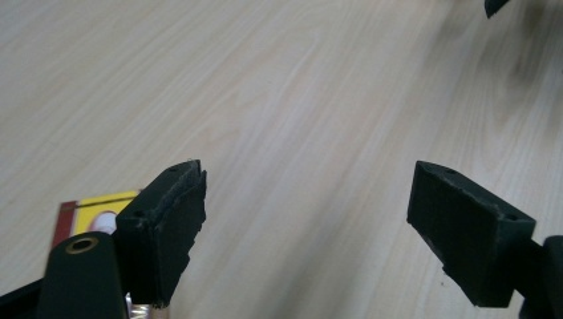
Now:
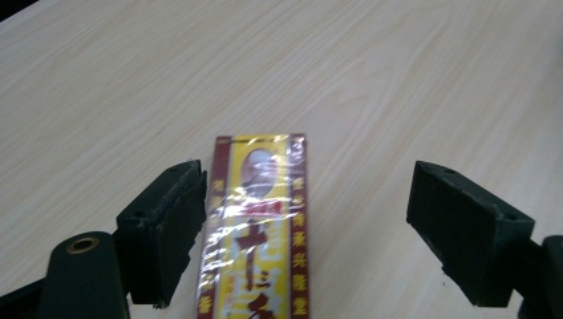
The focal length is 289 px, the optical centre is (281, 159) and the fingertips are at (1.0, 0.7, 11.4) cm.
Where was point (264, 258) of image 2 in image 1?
out of view
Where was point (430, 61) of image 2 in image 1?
[303, 85]
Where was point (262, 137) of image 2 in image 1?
[110, 197]
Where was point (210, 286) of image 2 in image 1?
out of view
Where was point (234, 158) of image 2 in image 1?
[78, 224]
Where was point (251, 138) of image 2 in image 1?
[99, 201]
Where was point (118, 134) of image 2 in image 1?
out of view
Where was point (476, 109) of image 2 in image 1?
[346, 130]
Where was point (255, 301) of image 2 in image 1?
out of view
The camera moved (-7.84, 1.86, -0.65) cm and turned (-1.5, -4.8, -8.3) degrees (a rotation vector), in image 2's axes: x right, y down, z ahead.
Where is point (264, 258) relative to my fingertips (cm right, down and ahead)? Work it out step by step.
Same point in image 1: out of view, so can't triangulate
Estimated depth ≈ 15.4 cm
Right of the camera = (x - centre x) * depth / focal length = (264 - 281) * 15.4 / 289 = -0.9 cm
Down from the camera = (y - centre y) * depth / focal length = (258 - 159) * 15.4 / 289 = 5.3 cm
Offset = (right, down, depth) - fingertips = (-0.9, 5.3, 15.4) - (1.0, 0.7, 11.4) = (-1.9, 4.6, 4.0) cm
Between the fingers? no
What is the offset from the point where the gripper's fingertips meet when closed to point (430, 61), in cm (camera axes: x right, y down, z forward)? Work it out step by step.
Same point in image 1: (303, 85)
Lens distortion: small
Corrected for the turn = (303, 85) rotated by (1.5, 4.8, 8.3) degrees = (339, 82)
Shift in x = 339 - 430 = -91 px
Pixels from centre = 339 - 281 = 58 px
Depth = (focal length * move right - pixels from centre * move ahead) / shift = (289 * (-7.84) - 58 * (-0.65)) / (-91) = (-2265.76 - (-37.7)) / (-91) = -2228.06 / (-91) = 24.5 cm
Right of the camera ≈ 12.8 cm
Down from the camera ≈ -8.4 cm
Offset = (right, down, depth) - fingertips = (12.8, -8.4, 24.5) - (1.0, 0.7, 11.4) = (11.8, -9.1, 13.1) cm
Between the fingers? no
